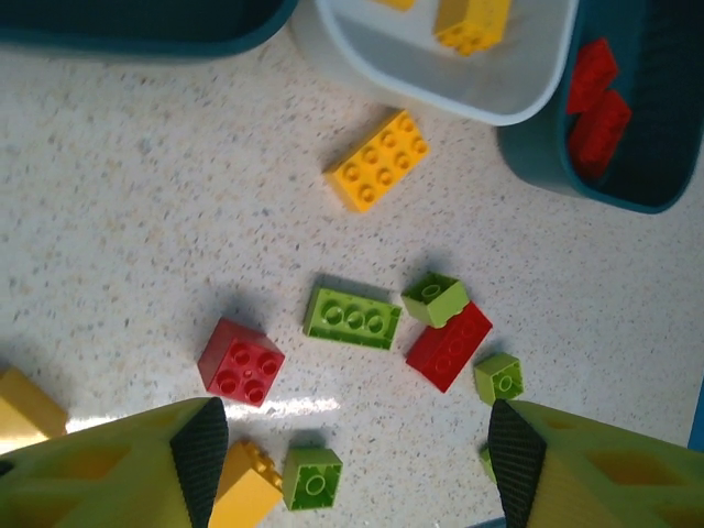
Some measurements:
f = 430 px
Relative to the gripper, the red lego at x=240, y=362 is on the left.
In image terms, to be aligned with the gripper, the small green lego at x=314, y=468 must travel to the right.
